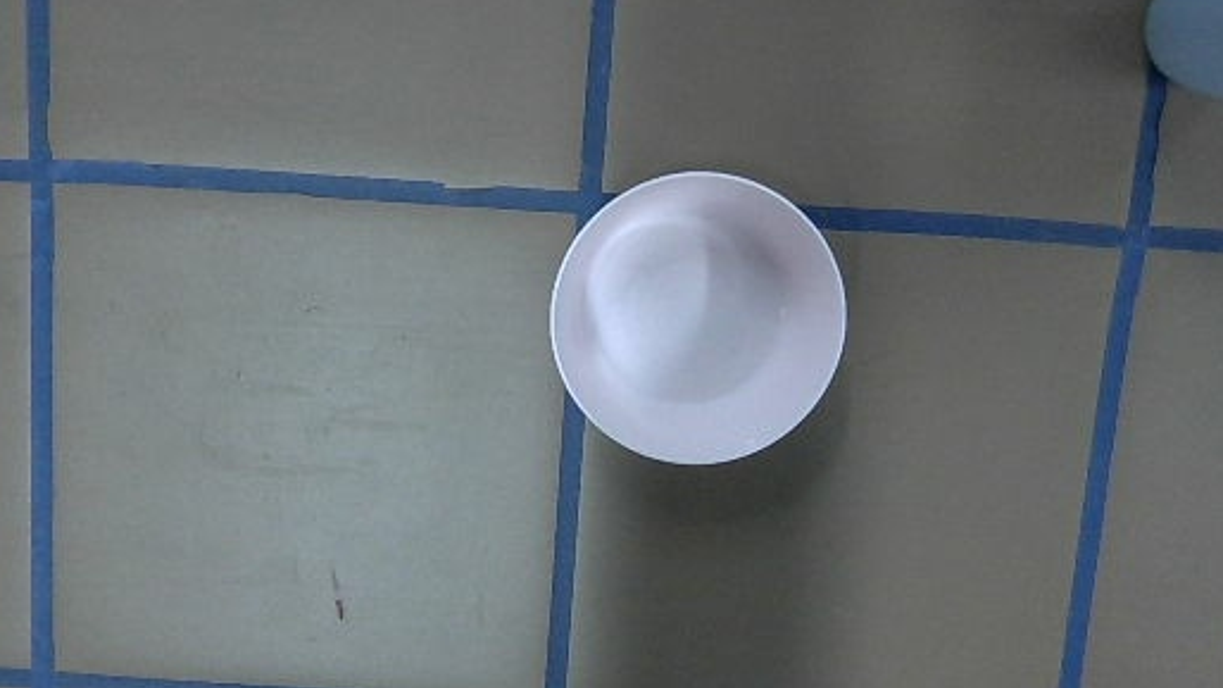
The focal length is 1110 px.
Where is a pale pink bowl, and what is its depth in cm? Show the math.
Pixel: (698, 317)
Edges: (550, 319), (848, 319)
Apparent size = 848 − 550 = 298 px
Actual size ≈ 12.0 cm
Distance from the camera = focal length × actual size ÷ apparent size = 1110 × 12.0 ÷ 298 = 44.7 cm
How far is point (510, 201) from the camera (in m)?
0.483
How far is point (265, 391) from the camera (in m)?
0.500
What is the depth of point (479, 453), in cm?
50.4
